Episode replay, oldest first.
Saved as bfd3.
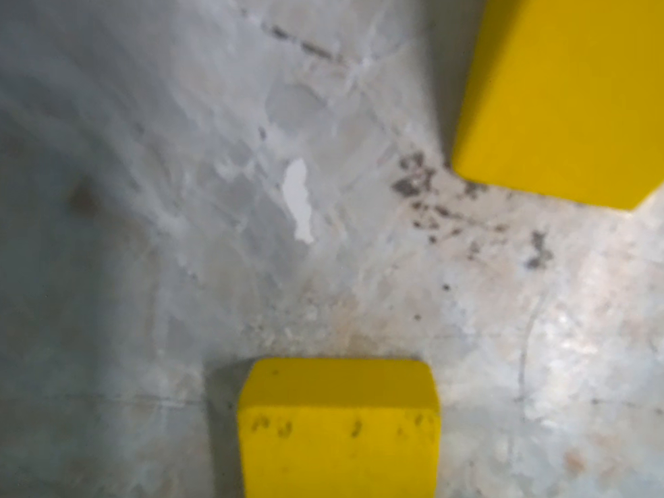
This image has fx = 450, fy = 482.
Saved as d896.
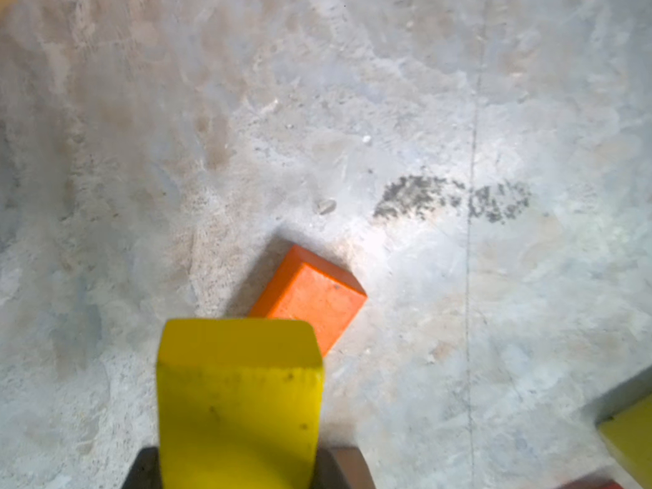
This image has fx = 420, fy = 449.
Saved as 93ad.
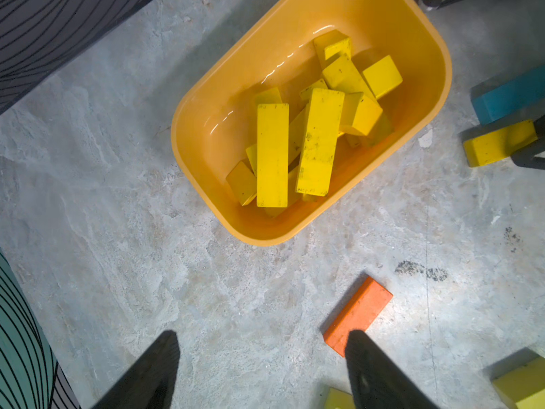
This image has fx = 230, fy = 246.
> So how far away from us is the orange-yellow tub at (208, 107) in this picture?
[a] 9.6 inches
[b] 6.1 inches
a
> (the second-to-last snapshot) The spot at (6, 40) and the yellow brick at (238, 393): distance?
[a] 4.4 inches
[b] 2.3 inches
a
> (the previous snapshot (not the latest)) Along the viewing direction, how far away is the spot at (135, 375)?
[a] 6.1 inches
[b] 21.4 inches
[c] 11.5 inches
a
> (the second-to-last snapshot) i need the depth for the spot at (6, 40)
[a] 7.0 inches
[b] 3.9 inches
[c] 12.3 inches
b
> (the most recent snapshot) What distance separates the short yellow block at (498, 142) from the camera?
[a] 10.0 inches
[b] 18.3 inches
a
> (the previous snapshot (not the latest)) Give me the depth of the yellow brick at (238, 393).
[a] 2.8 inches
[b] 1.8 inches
a
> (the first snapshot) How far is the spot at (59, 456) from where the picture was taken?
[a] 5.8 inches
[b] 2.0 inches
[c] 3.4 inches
c
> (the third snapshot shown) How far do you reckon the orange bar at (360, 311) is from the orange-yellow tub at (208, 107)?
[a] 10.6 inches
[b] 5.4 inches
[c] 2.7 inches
a
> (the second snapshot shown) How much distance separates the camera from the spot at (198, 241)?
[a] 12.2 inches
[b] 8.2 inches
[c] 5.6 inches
c
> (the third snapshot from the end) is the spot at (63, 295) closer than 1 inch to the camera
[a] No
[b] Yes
a
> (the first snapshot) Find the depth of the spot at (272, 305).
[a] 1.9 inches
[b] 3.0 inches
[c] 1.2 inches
b
